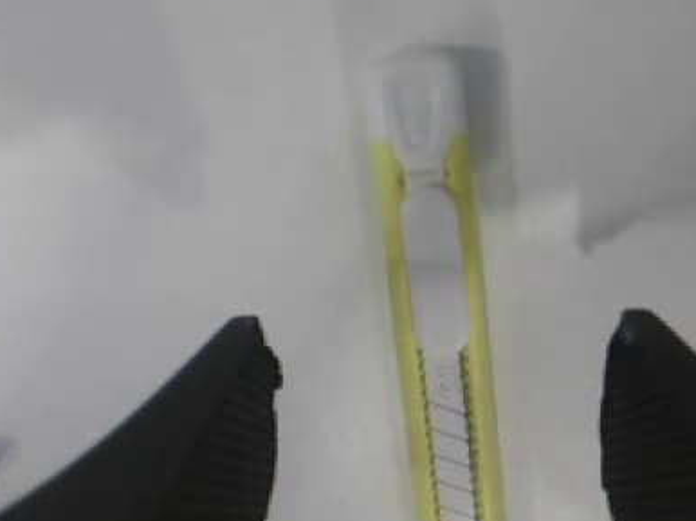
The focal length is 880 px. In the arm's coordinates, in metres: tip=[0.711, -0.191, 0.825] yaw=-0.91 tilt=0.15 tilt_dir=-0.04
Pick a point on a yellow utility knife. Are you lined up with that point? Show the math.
Yellow utility knife: pixel (440, 352)
Where the gripper would land: (423, 286)
Error right in the image ≈ 0.002 m
Error up in the image ≈ -0.012 m
Image right, in the arm's axes = (cos(yaw), sin(yaw)) = (cos(-0.91), sin(-0.91)) = (0.614, -0.790)
Image up, in the arm's axes = (-sin(yaw), cos(yaw)) = (0.790, 0.614)
Move = error right × image right + error up × image up = 0.002 × (0.614, -0.790) + (-0.012) × (0.790, 0.614) = (-0.008, -0.009) m
Target = tip + move = (0.711, -0.191) + (-0.008, -0.009) = (0.703, -0.200) m
Length of the move = √((-0.008)² + (-0.009)²) = 0.012 m
Lined up (within 0.02 m)? 0.012 < 0.02, so yes
